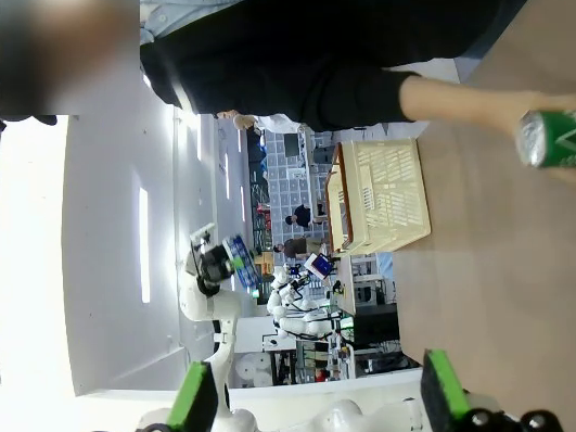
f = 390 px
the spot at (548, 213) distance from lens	0.43 meters.
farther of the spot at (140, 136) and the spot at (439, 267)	The spot at (140, 136).
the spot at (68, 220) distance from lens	2.20 meters.
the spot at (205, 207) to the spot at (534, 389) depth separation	4.89 meters.
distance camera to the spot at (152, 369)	3.07 meters.
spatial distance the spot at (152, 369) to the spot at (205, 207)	2.68 meters.
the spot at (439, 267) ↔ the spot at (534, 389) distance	0.41 meters.
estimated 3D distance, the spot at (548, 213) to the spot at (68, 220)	2.46 meters.
